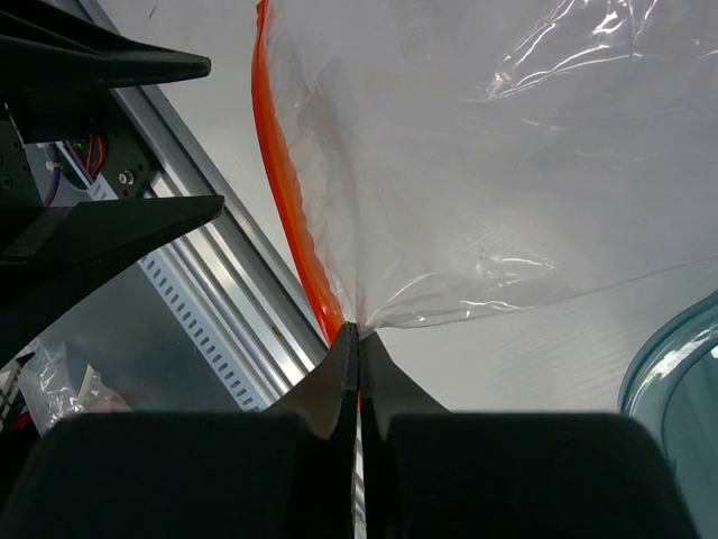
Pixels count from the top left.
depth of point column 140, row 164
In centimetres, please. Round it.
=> Point column 140, row 164 lies at roughly 40 centimetres from the camera.
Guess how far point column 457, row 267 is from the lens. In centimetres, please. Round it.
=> From where the picture was taken, point column 457, row 267 is about 29 centimetres away.
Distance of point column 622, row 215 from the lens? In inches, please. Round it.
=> Looking through the camera, point column 622, row 215 is about 9 inches away.
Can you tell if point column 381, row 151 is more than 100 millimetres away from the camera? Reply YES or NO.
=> YES
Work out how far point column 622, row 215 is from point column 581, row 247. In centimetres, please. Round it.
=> The straight-line distance between point column 622, row 215 and point column 581, row 247 is 3 centimetres.
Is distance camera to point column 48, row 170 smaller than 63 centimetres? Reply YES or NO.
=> YES
